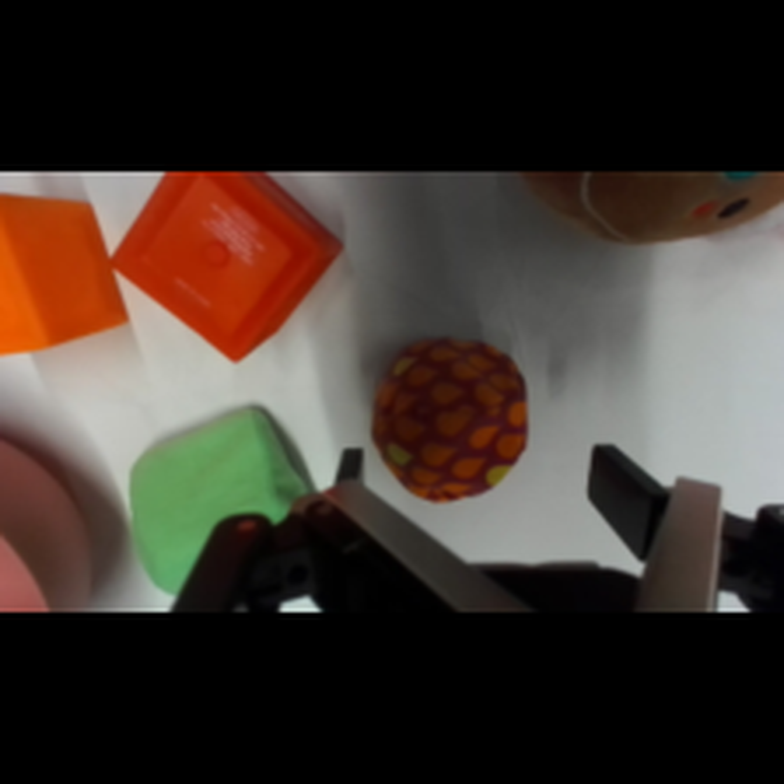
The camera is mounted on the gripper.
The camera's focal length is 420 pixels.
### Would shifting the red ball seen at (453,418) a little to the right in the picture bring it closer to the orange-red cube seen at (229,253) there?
No.

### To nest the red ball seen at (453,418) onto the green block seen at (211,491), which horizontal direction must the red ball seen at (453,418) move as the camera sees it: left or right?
Left.

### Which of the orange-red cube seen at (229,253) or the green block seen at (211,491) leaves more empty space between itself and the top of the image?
The green block.

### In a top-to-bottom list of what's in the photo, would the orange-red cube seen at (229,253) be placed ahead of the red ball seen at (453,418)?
Yes.

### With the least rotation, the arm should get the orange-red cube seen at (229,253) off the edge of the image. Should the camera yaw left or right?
Right.

